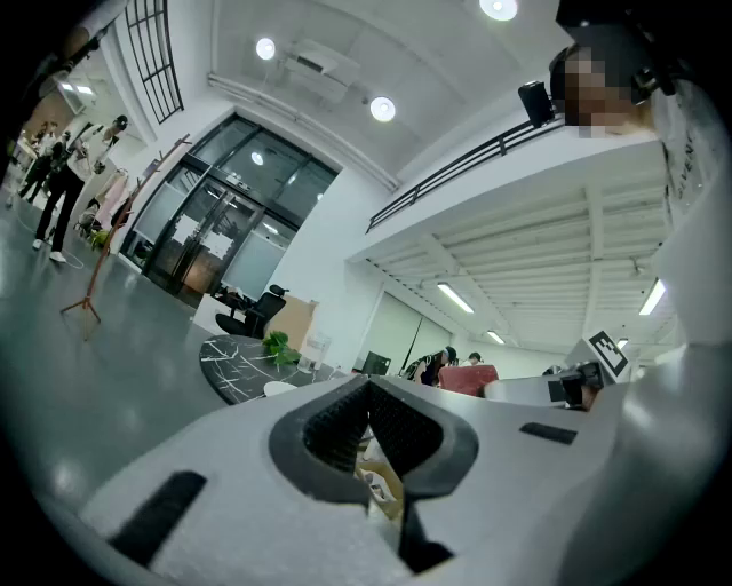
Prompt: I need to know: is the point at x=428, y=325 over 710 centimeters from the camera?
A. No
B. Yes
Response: A.

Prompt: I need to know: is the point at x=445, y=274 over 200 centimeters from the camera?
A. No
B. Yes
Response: B.

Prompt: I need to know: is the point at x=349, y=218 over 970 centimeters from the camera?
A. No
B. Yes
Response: A.

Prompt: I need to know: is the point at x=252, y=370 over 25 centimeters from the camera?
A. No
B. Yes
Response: B.

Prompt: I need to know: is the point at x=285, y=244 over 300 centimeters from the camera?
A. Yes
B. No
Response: A.

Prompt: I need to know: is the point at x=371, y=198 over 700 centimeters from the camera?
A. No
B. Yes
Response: A.

